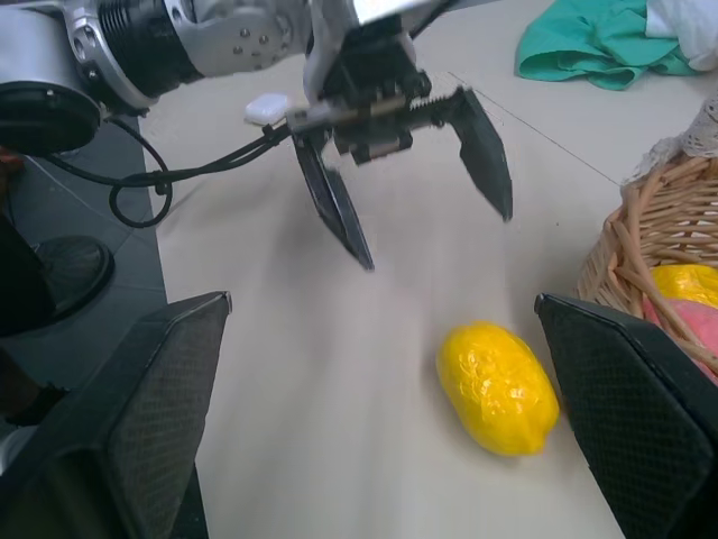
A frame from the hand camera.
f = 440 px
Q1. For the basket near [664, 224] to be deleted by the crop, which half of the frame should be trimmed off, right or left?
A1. right

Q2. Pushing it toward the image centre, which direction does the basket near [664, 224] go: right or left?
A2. left

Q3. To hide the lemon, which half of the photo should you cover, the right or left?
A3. right

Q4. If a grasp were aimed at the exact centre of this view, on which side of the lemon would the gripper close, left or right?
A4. left

